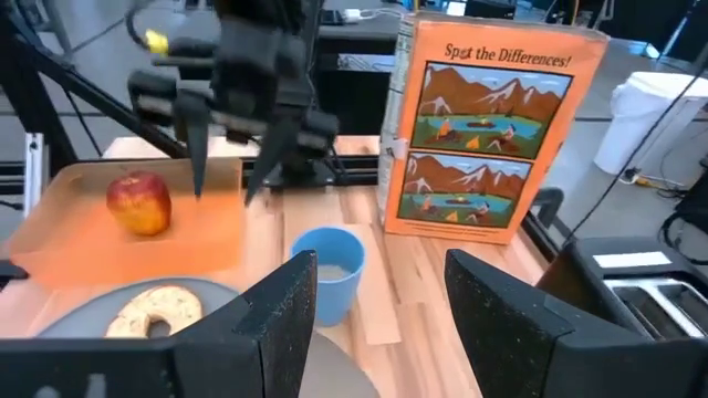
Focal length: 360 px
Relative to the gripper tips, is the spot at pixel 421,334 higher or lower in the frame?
Lower.

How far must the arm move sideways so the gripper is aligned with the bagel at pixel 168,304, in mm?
Left 212 millimetres.

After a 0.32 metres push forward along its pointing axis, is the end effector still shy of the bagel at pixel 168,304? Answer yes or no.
No.

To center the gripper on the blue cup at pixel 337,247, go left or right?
Left.

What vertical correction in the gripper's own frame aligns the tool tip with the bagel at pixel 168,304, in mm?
Down 189 millimetres.

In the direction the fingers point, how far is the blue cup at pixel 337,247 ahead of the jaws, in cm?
27.5 centimetres.

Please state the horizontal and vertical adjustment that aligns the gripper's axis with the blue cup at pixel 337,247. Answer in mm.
Left 27 millimetres, then down 140 millimetres.

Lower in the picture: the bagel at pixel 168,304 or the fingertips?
The bagel at pixel 168,304.

